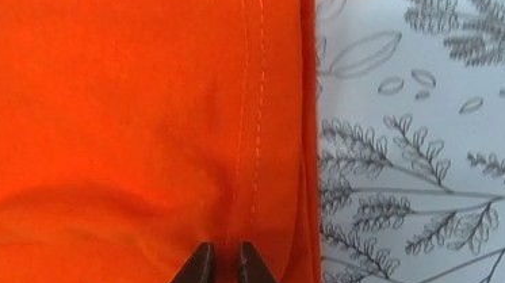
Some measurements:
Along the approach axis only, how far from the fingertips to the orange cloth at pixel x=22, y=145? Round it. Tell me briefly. It's 4 cm.
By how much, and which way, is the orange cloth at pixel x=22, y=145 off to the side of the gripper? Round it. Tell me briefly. 7 cm left, more or less.
